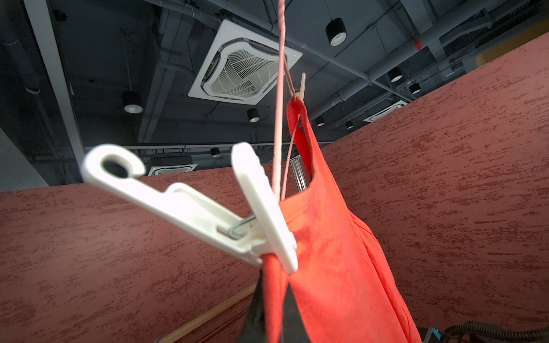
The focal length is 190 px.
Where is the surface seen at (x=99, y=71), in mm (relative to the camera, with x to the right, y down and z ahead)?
(-2104, -1129, 2342)

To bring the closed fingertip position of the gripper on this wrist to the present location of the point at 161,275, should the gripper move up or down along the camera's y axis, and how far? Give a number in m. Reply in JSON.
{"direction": "down", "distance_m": 0.227}

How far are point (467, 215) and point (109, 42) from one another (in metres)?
3.15

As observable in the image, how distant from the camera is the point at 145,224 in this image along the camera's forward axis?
549mm

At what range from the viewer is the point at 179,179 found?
647mm

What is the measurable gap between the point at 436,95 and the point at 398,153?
20.3cm

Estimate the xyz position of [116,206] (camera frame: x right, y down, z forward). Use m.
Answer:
(-0.421, 0.091, 0.520)

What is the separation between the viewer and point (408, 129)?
2.246ft

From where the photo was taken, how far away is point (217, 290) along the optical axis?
24.47 inches

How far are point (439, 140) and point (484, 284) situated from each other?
1.415 feet

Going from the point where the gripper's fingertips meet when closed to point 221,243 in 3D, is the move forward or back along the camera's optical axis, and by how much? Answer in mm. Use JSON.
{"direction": "back", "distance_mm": 32}

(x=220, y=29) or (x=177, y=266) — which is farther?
(x=220, y=29)

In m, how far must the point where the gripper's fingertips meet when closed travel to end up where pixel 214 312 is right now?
0.37

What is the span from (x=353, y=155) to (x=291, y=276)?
2.690 ft

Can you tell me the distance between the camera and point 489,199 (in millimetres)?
560

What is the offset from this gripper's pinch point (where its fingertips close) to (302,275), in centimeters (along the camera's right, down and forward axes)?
(1.6, 0.3, 0.9)

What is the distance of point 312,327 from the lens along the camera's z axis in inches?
4.04

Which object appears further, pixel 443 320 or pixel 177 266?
pixel 443 320

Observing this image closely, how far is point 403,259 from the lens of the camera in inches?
28.94

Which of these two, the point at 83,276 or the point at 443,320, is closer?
the point at 83,276

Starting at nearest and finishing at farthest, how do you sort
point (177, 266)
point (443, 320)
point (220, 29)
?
1. point (177, 266)
2. point (443, 320)
3. point (220, 29)

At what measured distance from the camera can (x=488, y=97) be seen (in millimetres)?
540

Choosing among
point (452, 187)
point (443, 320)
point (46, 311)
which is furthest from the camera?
point (443, 320)

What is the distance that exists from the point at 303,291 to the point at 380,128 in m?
0.79

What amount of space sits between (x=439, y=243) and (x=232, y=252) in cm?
85.2

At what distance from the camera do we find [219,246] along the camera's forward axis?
0.07 meters

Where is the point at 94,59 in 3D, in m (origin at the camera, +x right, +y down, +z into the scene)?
(-2.033, -1.184, 2.190)
